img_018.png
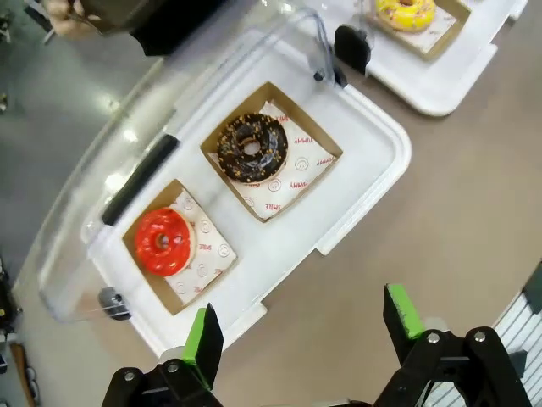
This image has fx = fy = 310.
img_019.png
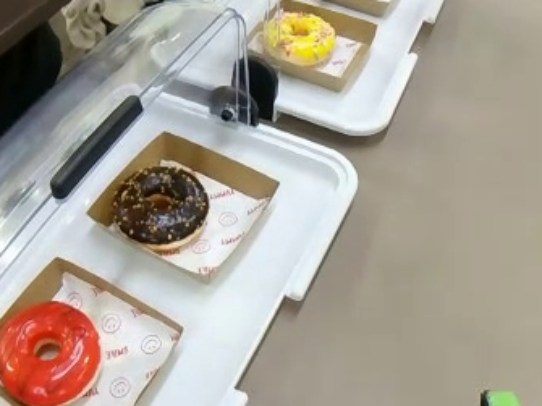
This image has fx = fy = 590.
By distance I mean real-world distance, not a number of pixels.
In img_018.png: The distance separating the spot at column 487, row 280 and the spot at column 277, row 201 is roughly 331 mm.
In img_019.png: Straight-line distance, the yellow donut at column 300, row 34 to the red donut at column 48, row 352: 569 mm.
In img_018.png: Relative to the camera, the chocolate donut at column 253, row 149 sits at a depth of 383 mm.
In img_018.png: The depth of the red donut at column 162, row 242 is 377 mm.
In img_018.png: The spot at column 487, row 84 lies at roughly 404 mm from the camera.
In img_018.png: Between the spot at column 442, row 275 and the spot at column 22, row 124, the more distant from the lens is the spot at column 22, row 124.
